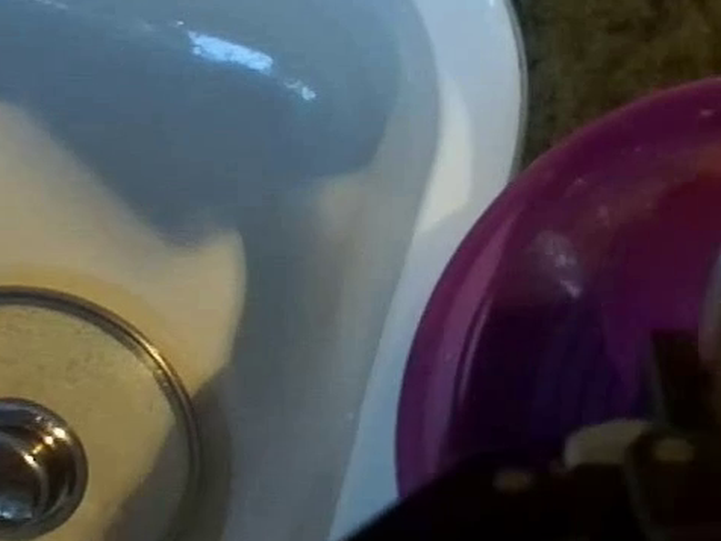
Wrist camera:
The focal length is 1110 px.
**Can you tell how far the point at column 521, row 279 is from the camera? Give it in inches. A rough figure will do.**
11

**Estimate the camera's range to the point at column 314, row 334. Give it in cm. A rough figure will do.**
50

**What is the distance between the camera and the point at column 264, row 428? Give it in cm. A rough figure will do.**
52

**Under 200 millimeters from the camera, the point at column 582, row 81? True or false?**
false

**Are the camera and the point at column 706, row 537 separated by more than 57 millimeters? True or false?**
true

